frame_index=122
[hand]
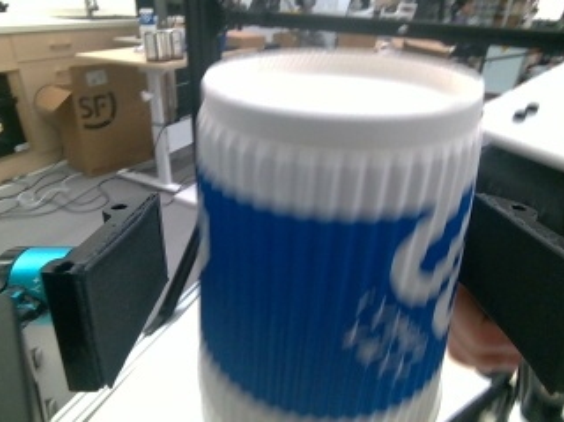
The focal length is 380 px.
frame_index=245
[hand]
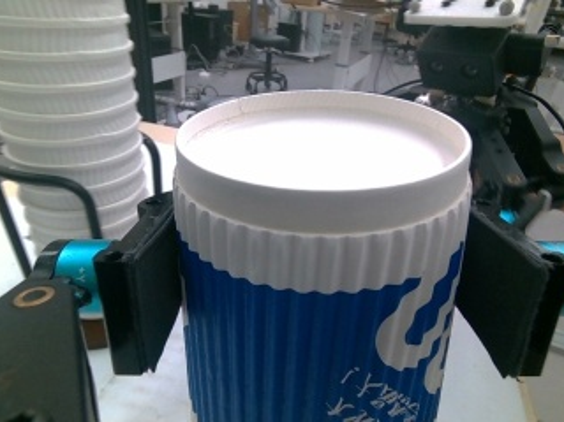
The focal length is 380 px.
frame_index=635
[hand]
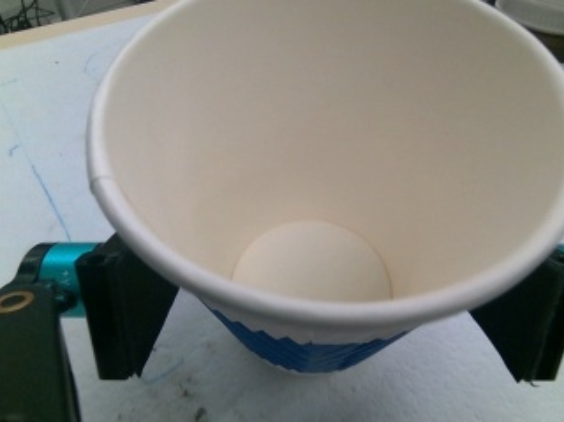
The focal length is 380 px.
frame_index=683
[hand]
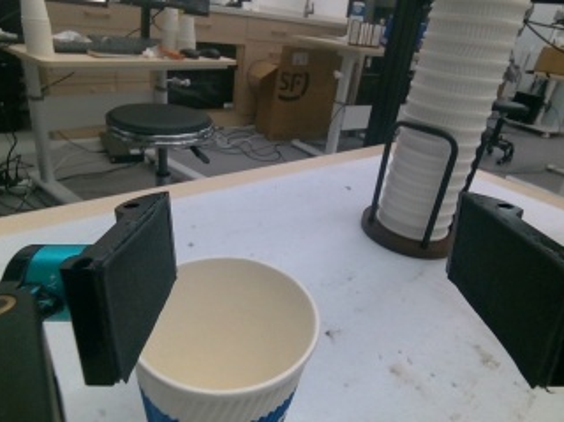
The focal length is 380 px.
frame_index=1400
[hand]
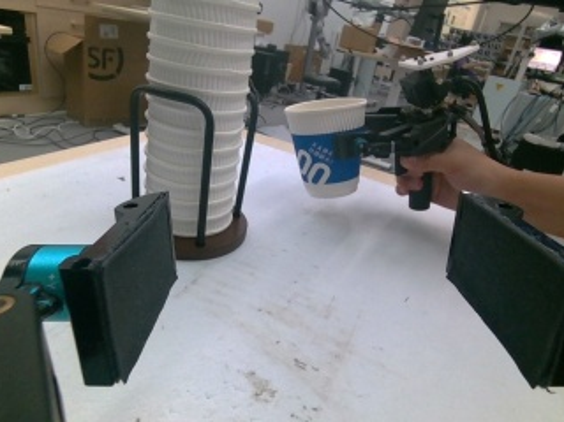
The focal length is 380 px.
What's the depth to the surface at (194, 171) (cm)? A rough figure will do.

29

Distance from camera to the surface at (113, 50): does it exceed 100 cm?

Yes

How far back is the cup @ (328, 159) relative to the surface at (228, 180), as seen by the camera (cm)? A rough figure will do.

6

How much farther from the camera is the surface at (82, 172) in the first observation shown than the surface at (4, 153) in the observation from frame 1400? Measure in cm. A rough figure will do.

55

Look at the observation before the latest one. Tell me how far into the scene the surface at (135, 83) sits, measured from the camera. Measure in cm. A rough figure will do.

213

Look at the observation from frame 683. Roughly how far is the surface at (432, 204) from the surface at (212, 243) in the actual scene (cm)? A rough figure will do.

22

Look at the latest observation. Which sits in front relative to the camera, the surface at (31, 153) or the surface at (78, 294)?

surface at (78, 294)

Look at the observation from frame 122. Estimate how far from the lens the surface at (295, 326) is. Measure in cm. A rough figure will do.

7

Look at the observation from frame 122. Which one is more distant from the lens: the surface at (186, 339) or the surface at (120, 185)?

surface at (120, 185)

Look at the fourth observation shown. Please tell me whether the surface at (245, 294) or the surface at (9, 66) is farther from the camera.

surface at (9, 66)

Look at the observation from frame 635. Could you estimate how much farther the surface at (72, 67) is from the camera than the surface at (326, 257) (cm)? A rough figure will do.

11

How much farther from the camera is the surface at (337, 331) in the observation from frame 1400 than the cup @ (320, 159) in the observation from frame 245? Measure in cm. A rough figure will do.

19

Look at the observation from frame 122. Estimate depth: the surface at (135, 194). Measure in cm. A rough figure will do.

219

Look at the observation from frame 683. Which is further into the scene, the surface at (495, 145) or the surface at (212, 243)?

surface at (495, 145)

